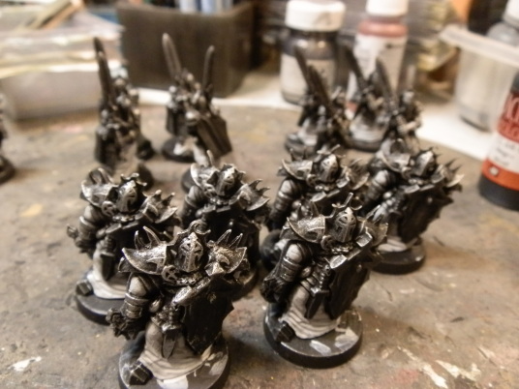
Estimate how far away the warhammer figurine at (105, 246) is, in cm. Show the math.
Edges: (160, 190), (88, 318)
Real size ≈ 3.6 cm
Size in the image = √((160 - 88)² + (318 - 190)²) = 147 px
Focal length ≈ 420 px
Depth = focal length · real size / size in the image = 420 · 3.6 / 147 = 10.3 cm
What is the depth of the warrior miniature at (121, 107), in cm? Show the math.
Edges: (95, 38), (149, 188)
Real size ≈ 5.7 cm
Size in the image = √((149 - 95)² + (188 - 38)²) = 159 px
Depth = focal length · real size / size in the image = 420 · 5.7 / 159 = 15.1 cm
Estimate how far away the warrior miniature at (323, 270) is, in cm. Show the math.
Edges: (349, 194), (308, 367)
Real size ≈ 4.0 cm
Size in the image = √((349 - 308)² + (367 - 194)²) = 178 px
Depth = focal length · real size / size in the image = 420 · 4.0 / 178 = 9.4 cm
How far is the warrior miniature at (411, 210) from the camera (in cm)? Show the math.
Edges: (399, 139), (399, 273)
Real size ≈ 3.9 cm
Size in the image = 273 - 139 = 134 px
Depth = focal length · real size / size in the image = 420 · 3.9 / 134 = 12.2 cm
